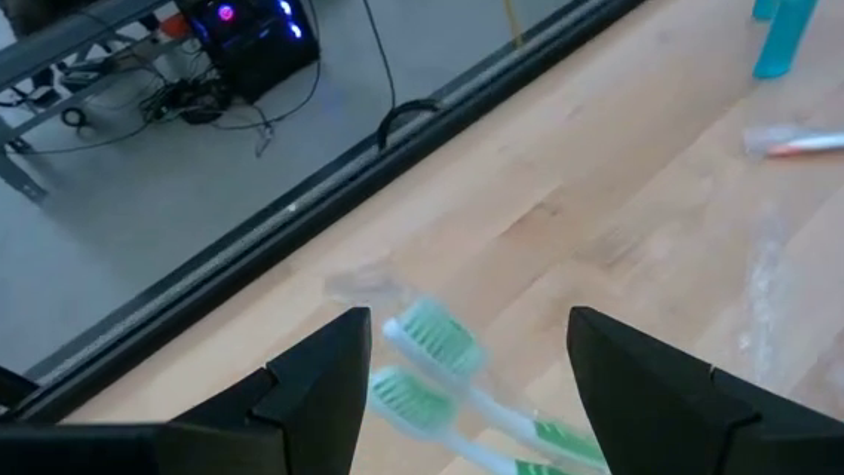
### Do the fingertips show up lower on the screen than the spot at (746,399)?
no

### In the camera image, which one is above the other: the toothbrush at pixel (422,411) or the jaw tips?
the jaw tips

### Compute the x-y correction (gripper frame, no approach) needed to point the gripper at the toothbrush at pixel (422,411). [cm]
left 1.1 cm; down 3.9 cm

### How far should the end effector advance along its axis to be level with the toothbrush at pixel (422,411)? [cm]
1.7 cm

